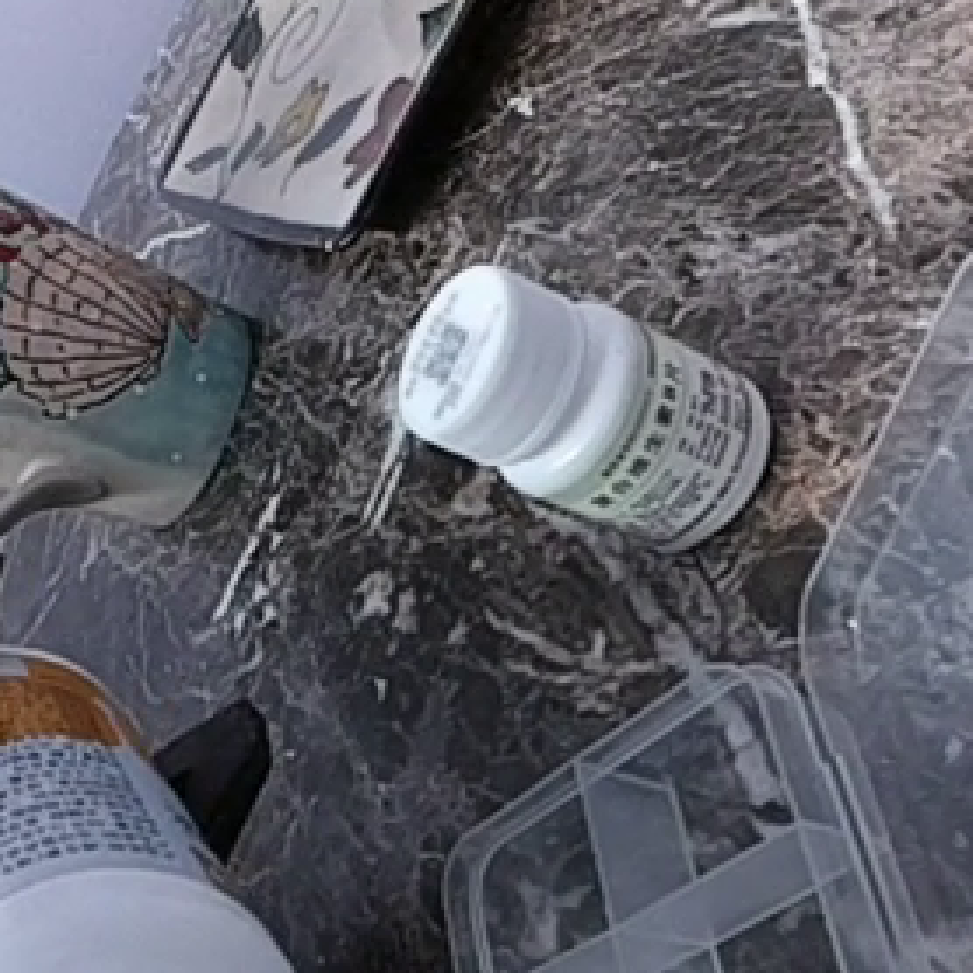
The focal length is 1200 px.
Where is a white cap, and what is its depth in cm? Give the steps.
Position in the image: (495, 348)
Opposite edges: (456, 453), (529, 282)
Size in the image = sqrt((529 - 456)^2 + (453 - 282)^2) = 186 px
True size: about 2.4 cm
Distance = focal length * true size / size in the image = 1200 * 2.4 / 186 = 15.5 cm
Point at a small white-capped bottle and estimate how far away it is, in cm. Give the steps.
Position in the image: (603, 418)
Opposite edges: (417, 325), (752, 492)
Size in the image = sqrt((752 - 417)^2 + (492 - 325)^2) = 374 px
True size: about 5.4 cm
Distance = focal length * true size / size in the image = 1200 * 5.4 / 374 = 17.3 cm
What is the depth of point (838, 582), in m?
0.163
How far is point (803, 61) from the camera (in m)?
0.195
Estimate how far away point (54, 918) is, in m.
0.112
